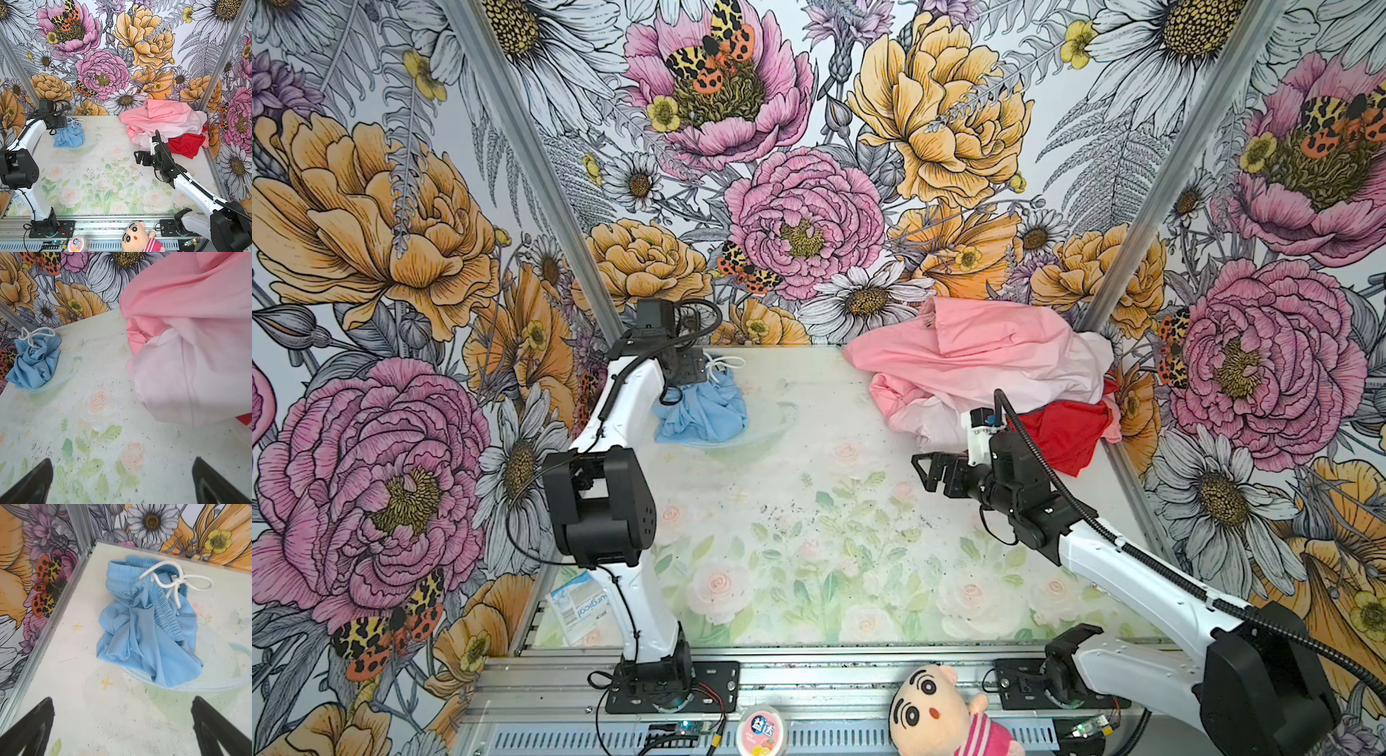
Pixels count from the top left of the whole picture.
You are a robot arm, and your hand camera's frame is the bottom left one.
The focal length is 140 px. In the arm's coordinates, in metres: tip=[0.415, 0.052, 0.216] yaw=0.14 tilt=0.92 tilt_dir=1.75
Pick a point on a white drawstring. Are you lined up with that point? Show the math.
White drawstring: pixel (178, 580)
Spot straight below the gripper: (127, 702)
Gap right in the picture ≈ 0.091 m
Gap up in the picture ≈ 0.176 m
Picture right, in the arm's axes = (cos(yaw), sin(yaw)) = (cos(0.14), sin(0.14)) = (0.990, 0.140)
Picture up, in the arm's axes = (-sin(yaw), cos(yaw)) = (-0.140, 0.990)
Move = gap right × picture right + gap up × picture up = 0.091 × (0.990, 0.140) + 0.176 × (-0.140, 0.990) = (0.065, 0.187) m
New position = tip + move = (0.415, 0.052) + (0.065, 0.187) = (0.480, 0.239) m
Distance to move = √(0.065² + 0.187²) = 0.198 m
Lined up (within 0.02 m)? 0.198 ≥ 0.02, so no
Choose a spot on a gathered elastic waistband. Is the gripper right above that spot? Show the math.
Gathered elastic waistband: pixel (164, 613)
Spot straight below the gripper: (127, 702)
Gap right in the picture ≈ 0.069 m
Gap up in the picture ≈ 0.132 m
Picture right, in the arm's axes = (cos(yaw), sin(yaw)) = (cos(0.14), sin(0.14)) = (0.990, 0.140)
Picture up, in the arm's axes = (-sin(yaw), cos(yaw)) = (-0.140, 0.990)
Move = gap right × picture right + gap up × picture up = 0.069 × (0.990, 0.140) + 0.132 × (-0.140, 0.990) = (0.050, 0.140) m
New position = tip + move = (0.415, 0.052) + (0.050, 0.140) = (0.465, 0.192) m
Distance to move = √(0.050² + 0.140²) = 0.149 m
Lined up (within 0.02 m)? 0.149 ≥ 0.02, so no
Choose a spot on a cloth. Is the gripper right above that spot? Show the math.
Cloth: pixel (147, 626)
Spot straight below the gripper: (127, 702)
Gap right in the picture ≈ 0.036 m
Gap up in the picture ≈ 0.109 m
Picture right, in the arm's axes = (cos(yaw), sin(yaw)) = (cos(0.14), sin(0.14)) = (0.990, 0.140)
Picture up, in the arm's axes = (-sin(yaw), cos(yaw)) = (-0.140, 0.990)
Move = gap right × picture right + gap up × picture up = 0.036 × (0.990, 0.140) + 0.109 × (-0.140, 0.990) = (0.020, 0.113) m
New position = tip + move = (0.415, 0.052) + (0.020, 0.113) = (0.435, 0.165) m
Distance to move = √(0.020² + 0.113²) = 0.115 m
Lined up (within 0.02 m)? 0.115 ≥ 0.02, so no
